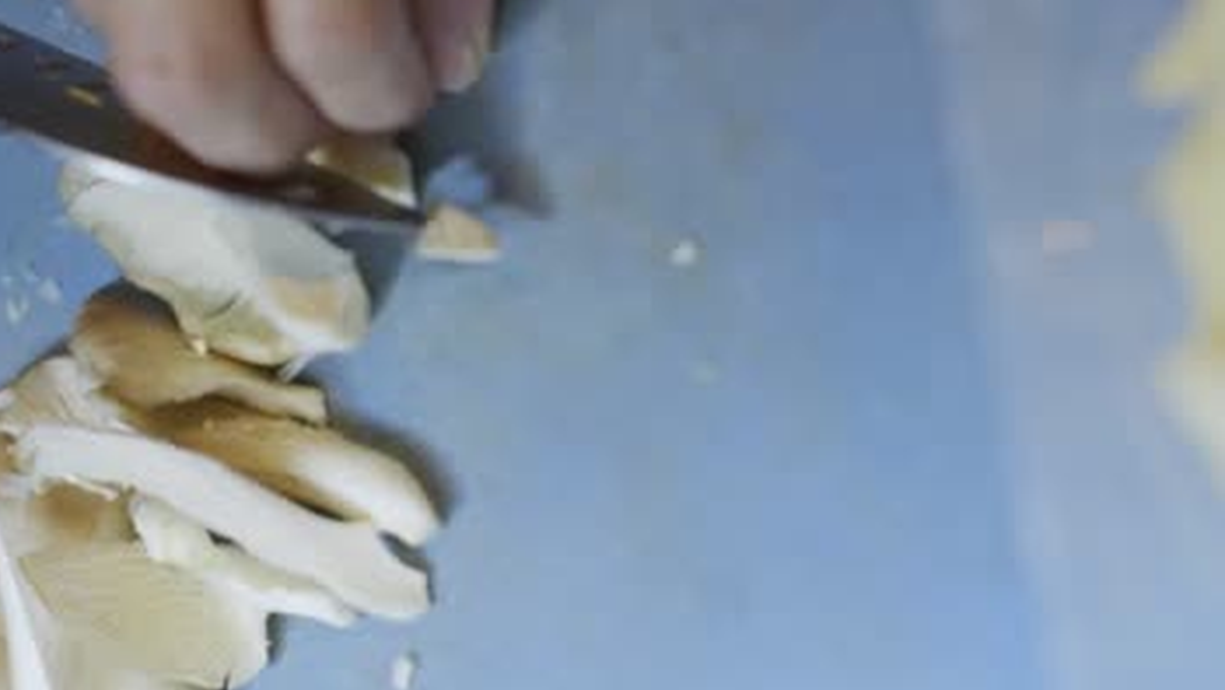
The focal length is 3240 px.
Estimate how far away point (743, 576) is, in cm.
38.5
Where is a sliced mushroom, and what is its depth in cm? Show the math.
Position in the image: (236, 513)
Opposite edges: (33, 429), (425, 593)
Apparent size = sqrt((425 - 33)^2 + (593 - 429)^2) = 425 px
Actual size ≈ 5.5 cm
Depth = focal length * actual size / apparent size = 3240 * 5.5 / 425 = 41.9 cm
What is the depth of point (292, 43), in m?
0.381
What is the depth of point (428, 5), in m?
0.396
